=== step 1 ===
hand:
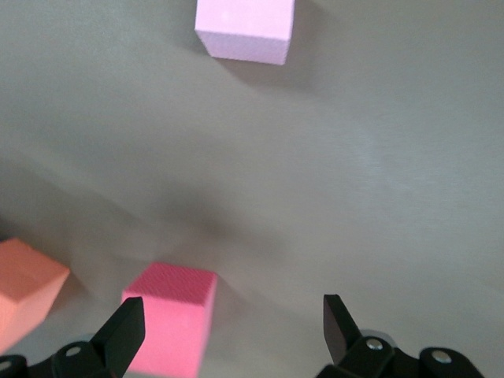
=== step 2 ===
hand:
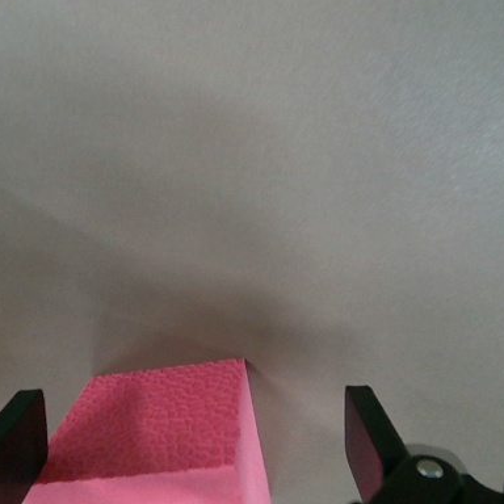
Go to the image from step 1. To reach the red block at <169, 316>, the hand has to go left.
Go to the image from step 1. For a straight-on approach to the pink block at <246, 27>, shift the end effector 1 cm right and 16 cm up.
